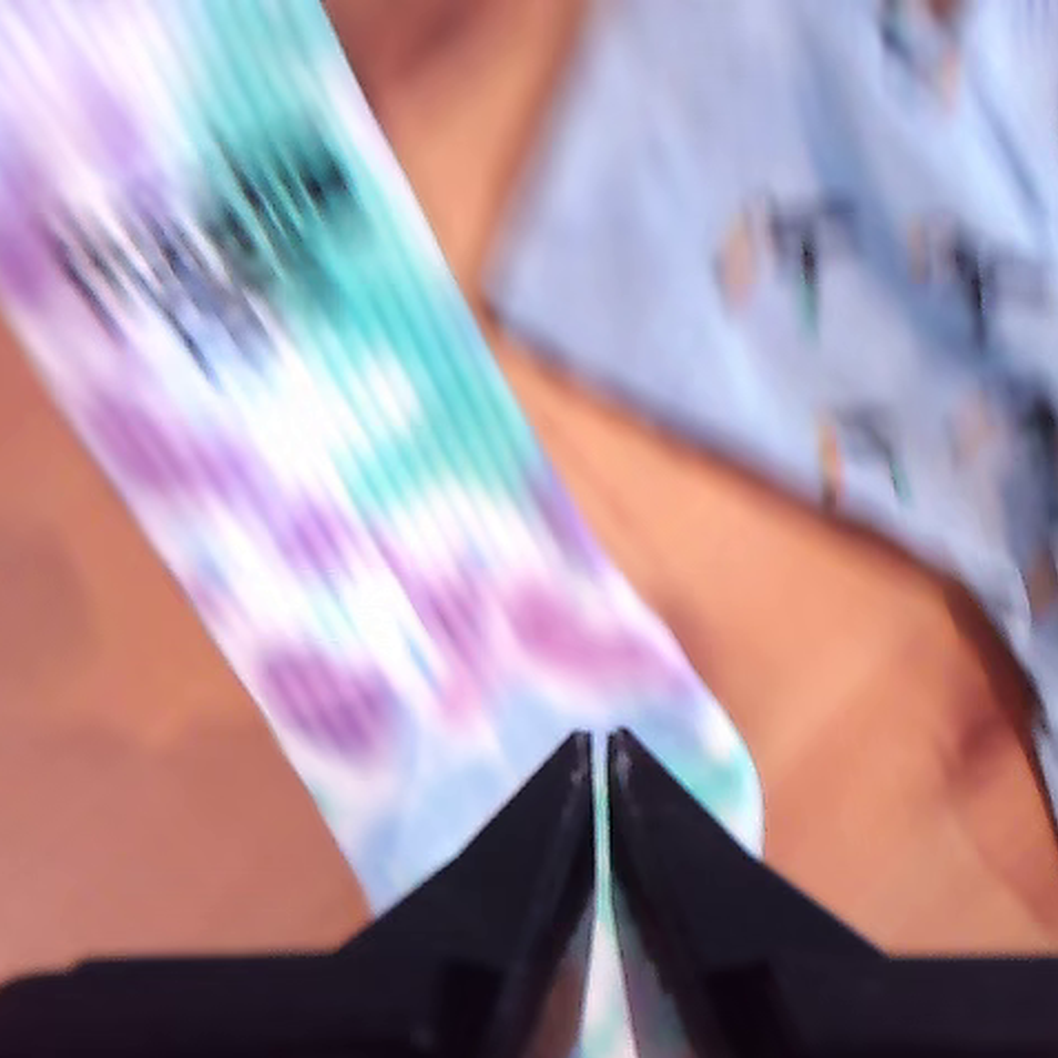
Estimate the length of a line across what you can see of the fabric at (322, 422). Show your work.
True span ≈ 7.3 cm
Opposite edges: (141, 526), (478, 333)
Span in pixels = sqrt((478 - 141)^2 + (526 - 333)^2) = 388 px
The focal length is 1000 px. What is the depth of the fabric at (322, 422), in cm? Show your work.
Distance = focal length * true span / span in pixels = 1000 * 7.3 / 388 = 18.8 cm
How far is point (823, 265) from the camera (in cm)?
20.6
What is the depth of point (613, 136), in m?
0.195
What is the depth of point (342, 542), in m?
0.189
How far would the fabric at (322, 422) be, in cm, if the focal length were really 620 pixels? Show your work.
Distance = focal length * true span / span in pixels = 620 * 7.3 / 388 = 11.7 cm
